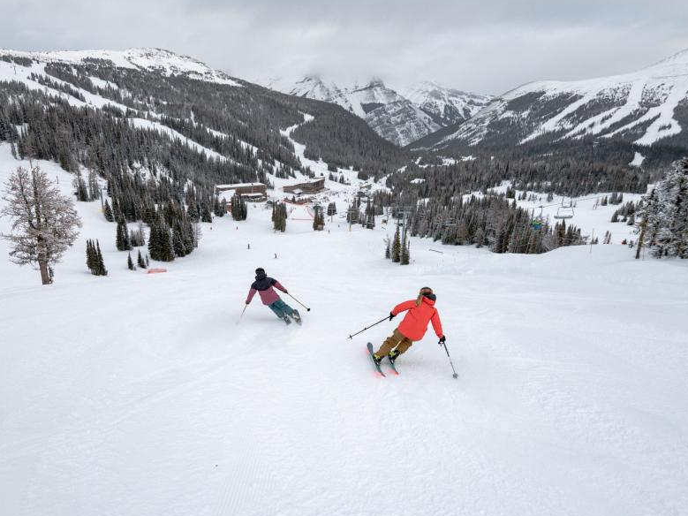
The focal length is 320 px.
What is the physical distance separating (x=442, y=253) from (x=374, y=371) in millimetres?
65114

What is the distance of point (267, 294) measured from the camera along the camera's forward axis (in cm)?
969

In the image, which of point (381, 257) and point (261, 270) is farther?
point (381, 257)

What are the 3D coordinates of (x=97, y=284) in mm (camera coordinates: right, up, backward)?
(-11165, -1185, -14198)

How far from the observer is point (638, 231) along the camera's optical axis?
30407mm

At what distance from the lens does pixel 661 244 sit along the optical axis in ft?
88.1

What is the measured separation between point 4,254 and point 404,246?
60301 mm

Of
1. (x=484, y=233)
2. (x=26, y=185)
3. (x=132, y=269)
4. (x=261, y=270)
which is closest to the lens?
(x=261, y=270)

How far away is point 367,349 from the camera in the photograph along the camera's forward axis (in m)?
8.44

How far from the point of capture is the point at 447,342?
9220mm

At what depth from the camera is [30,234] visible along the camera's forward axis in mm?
22968

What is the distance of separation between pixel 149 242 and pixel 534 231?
82.0 metres

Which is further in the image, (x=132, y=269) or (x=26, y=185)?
(x=132, y=269)

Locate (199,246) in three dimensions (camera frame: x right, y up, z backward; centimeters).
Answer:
(-3182, 258, -6913)

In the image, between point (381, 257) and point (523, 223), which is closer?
point (381, 257)

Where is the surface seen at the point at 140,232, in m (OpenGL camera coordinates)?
(-43.26, 5.32, -66.83)

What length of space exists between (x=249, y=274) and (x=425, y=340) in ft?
43.5

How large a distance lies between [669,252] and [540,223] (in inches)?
2160

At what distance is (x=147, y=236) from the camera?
72173 mm

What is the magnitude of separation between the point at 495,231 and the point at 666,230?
161 feet

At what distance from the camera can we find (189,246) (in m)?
63.9

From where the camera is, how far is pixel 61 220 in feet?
79.7

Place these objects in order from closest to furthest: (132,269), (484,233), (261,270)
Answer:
1. (261,270)
2. (132,269)
3. (484,233)
